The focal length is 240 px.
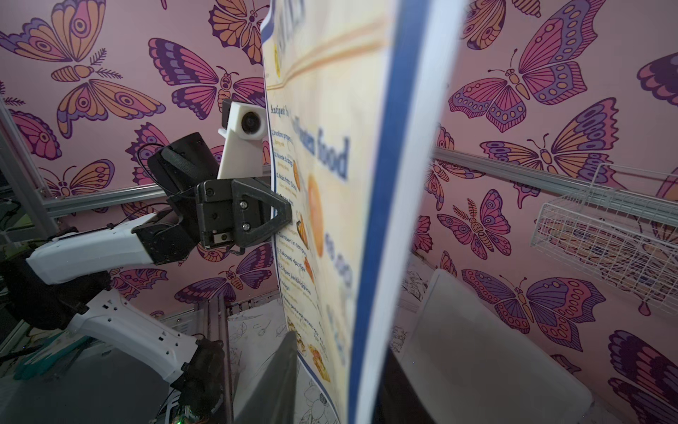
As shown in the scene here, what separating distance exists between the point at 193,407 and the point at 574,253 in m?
0.862

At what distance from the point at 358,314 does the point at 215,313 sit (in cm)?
84.1

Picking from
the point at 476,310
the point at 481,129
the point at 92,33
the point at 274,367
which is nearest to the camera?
the point at 274,367

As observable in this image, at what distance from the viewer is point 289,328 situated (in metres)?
0.248

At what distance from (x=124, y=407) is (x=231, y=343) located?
23.5 cm

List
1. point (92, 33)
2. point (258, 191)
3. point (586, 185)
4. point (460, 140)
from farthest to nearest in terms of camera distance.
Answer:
point (460, 140) > point (92, 33) > point (586, 185) > point (258, 191)

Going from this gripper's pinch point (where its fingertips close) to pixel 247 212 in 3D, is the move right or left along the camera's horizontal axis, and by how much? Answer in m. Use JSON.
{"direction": "left", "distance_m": 0.089}

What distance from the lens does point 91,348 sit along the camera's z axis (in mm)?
658

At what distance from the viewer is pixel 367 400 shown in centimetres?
6.2

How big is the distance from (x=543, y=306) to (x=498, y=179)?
318mm

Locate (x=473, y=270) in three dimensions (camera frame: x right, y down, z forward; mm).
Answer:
(453, 188, 770)

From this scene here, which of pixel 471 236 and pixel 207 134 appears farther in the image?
pixel 471 236

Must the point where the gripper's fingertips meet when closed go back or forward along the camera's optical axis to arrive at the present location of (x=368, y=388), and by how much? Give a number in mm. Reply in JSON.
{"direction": "back", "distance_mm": 35}

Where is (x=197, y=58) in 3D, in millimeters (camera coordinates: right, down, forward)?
(-328, -338, 576)

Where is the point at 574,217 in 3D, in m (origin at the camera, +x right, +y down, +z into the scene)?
(0.519, 0.019, 0.510)

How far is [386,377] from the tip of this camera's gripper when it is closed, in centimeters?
3.1

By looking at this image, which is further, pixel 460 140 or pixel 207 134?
pixel 460 140

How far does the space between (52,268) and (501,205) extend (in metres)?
0.923

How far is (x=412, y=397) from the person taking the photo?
63mm

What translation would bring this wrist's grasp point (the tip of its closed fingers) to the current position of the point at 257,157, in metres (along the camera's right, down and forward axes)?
(-0.086, -0.104, 0.178)

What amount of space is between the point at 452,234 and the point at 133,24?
3.285ft

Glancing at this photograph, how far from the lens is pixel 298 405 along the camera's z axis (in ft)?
1.721

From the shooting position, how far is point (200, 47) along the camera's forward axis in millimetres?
572

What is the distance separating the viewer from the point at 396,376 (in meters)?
0.070

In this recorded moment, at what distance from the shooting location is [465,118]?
69.3cm

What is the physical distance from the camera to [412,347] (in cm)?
48.6

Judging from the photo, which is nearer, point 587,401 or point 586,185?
point 587,401
